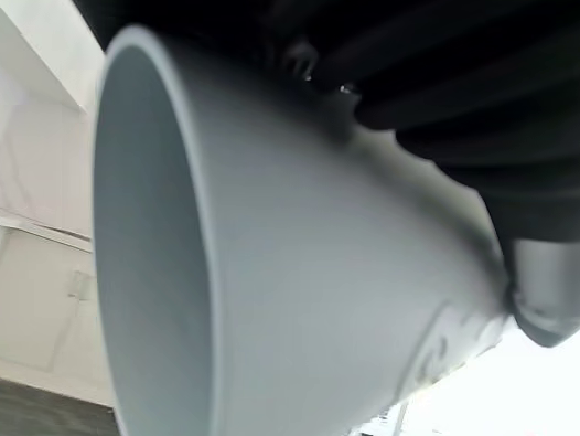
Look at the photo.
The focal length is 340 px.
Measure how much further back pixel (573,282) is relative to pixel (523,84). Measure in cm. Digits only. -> 2.7
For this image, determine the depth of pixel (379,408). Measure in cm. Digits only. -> 7.3
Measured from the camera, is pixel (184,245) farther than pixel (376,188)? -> Yes
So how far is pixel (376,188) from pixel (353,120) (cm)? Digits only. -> 1.5
